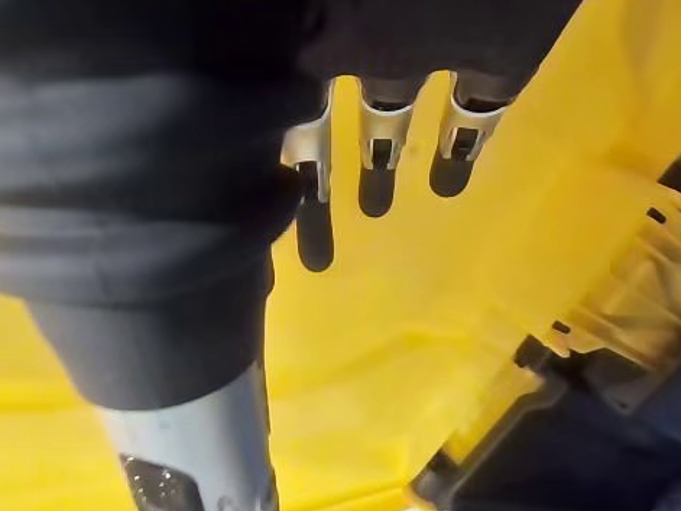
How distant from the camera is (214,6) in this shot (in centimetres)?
4.4

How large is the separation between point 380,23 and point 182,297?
48mm

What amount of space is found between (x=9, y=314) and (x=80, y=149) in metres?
0.154

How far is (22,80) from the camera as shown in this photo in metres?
0.043

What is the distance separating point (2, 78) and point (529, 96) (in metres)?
0.213

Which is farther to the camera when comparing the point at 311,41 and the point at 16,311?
the point at 16,311

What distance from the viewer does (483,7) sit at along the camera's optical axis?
0.223 feet

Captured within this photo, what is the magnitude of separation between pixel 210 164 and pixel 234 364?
29mm

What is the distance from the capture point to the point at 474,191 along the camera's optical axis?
0.219 metres

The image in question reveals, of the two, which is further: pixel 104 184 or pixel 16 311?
pixel 16 311

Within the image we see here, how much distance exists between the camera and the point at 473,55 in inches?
3.08

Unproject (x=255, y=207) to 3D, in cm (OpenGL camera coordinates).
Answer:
(-1.1, 0.6, -5.8)

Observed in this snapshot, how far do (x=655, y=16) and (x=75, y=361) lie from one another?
273mm

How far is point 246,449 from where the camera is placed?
6.7cm

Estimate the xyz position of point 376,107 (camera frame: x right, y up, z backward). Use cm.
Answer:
(1.0, 4.3, -13.0)

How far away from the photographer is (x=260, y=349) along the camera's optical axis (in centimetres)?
6.8

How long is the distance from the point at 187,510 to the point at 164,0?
0.223 ft

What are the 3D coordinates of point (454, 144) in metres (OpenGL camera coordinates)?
(0.036, 0.035, -0.144)

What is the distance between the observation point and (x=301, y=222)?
14.8 cm

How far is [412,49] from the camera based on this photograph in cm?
7.4

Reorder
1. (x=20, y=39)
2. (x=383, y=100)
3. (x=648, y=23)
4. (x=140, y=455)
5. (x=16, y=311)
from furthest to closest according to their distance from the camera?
1. (x=648, y=23)
2. (x=16, y=311)
3. (x=383, y=100)
4. (x=140, y=455)
5. (x=20, y=39)

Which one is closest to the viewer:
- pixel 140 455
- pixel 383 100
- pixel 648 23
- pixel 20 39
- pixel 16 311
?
pixel 20 39

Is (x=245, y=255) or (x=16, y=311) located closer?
(x=245, y=255)
